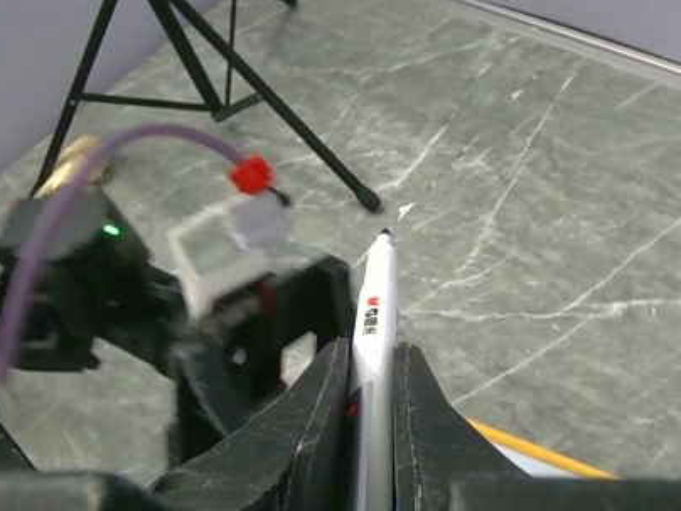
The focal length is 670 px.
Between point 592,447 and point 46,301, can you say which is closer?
point 46,301

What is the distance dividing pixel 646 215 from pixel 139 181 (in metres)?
0.574

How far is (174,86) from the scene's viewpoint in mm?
921

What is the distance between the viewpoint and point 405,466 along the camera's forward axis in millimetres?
83

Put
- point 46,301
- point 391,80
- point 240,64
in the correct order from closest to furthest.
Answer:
1. point 46,301
2. point 240,64
3. point 391,80

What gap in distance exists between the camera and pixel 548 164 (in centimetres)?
67.1

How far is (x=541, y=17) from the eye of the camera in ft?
2.639

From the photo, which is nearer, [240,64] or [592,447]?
[592,447]

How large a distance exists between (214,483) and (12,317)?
1.103ft

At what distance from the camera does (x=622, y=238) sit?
1.959 ft

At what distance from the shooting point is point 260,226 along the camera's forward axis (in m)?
0.336

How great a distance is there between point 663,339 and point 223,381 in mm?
377

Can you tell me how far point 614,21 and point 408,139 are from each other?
0.887 feet

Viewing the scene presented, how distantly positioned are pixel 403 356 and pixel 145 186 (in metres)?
0.725

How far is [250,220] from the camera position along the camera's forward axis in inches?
13.15

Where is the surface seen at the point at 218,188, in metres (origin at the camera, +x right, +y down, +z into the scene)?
(-0.139, -0.077, 0.779)

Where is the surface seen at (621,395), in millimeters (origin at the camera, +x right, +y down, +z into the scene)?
(227, 113, 514)

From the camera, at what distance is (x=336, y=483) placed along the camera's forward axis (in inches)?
4.25

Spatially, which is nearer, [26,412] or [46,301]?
[46,301]

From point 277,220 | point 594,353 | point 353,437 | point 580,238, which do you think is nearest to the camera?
point 353,437

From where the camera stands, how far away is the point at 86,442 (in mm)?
624

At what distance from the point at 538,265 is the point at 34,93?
70.9 cm

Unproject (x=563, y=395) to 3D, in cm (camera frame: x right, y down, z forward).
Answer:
(18.4, 11.5, 52.7)
